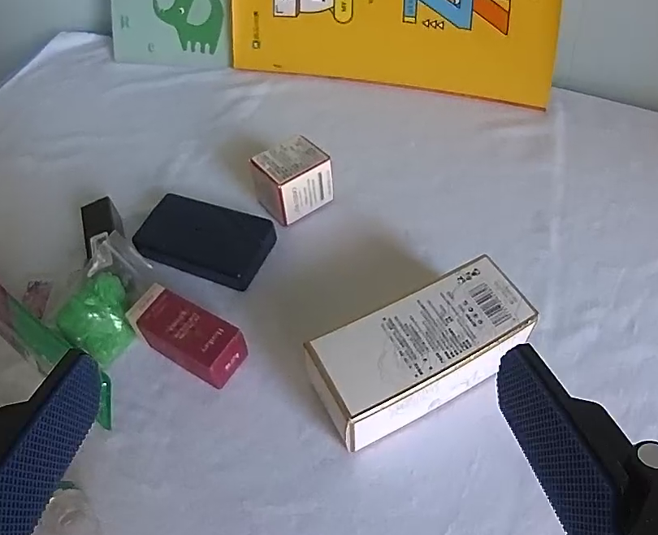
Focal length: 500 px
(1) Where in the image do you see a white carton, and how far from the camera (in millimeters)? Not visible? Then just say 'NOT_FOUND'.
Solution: 422,350, 229 mm
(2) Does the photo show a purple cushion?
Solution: No.
